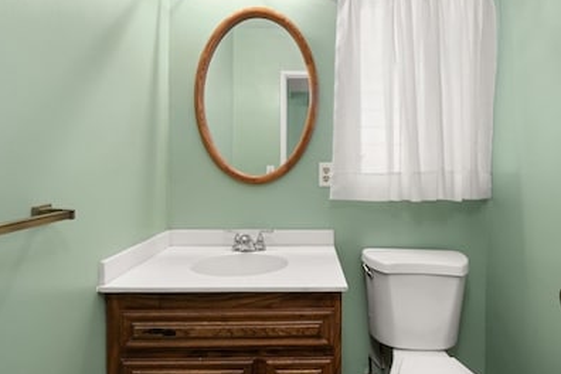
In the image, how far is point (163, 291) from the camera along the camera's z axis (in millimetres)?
1336

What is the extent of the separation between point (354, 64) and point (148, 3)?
0.91 meters

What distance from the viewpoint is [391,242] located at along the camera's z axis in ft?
6.24

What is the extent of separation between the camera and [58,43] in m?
1.06

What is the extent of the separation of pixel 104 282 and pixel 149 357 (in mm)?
288

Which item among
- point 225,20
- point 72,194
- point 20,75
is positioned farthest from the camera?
point 225,20

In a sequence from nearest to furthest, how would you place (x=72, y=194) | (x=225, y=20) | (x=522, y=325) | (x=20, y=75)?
(x=20, y=75) < (x=72, y=194) < (x=522, y=325) < (x=225, y=20)

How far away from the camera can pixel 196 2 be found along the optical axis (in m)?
1.92

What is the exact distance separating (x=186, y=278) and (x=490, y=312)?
1.41 metres

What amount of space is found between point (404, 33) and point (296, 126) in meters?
0.65

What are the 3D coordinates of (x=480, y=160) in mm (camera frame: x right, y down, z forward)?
(915, -121, 1733)

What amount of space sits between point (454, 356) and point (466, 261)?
0.57 metres

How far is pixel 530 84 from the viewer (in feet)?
4.77

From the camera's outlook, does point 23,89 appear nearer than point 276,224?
Yes

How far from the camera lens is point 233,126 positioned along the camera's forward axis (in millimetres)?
1936

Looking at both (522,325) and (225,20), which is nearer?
(522,325)

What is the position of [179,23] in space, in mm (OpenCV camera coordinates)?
(-479, -791, 1926)

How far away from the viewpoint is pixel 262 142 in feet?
6.33

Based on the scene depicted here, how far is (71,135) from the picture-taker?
1.13 meters

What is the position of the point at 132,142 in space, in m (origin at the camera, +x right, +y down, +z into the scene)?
(-0.55, -0.17, 1.54)

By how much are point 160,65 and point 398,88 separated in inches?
42.8

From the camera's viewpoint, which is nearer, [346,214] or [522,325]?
[522,325]

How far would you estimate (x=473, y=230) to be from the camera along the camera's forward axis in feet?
6.15
